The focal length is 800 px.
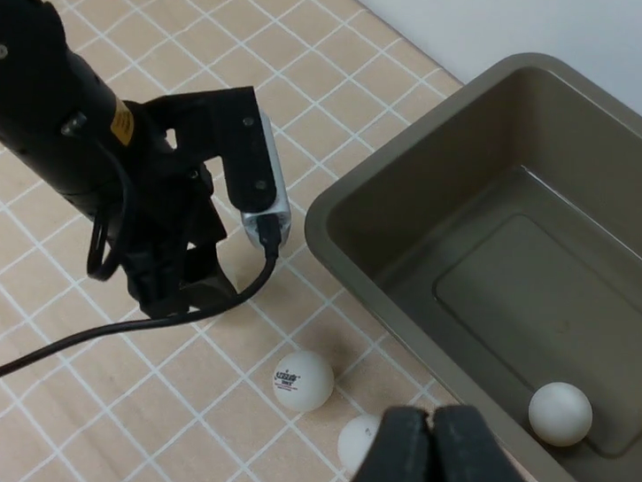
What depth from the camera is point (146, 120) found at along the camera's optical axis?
439mm

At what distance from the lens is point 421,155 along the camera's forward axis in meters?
0.547

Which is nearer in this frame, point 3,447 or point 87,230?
point 3,447

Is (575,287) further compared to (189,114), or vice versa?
(575,287)

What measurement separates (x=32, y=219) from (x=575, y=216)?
41.5 centimetres

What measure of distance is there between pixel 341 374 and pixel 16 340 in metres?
0.231

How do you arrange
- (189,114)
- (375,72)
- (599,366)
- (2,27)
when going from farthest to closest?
(375,72) → (599,366) → (189,114) → (2,27)

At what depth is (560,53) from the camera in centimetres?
56.0

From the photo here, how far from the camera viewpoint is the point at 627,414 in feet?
1.689

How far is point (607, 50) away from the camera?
518 mm

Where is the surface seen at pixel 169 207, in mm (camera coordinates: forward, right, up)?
(452, -82, 18)

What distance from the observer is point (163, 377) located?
566 mm

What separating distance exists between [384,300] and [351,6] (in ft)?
1.167

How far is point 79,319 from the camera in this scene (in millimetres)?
596

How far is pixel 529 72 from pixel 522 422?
9.64 inches

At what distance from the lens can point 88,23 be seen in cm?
74.9

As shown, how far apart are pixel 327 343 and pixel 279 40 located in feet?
0.970

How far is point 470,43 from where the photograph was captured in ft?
2.104

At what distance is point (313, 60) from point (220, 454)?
0.348 m

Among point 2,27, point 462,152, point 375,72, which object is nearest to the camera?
point 2,27

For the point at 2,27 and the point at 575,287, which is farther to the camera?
the point at 575,287

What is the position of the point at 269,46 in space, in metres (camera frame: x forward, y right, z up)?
(0.718, -0.044, 0.171)

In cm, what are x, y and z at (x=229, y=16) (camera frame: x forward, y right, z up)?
(74.0, -8.1, 20.2)
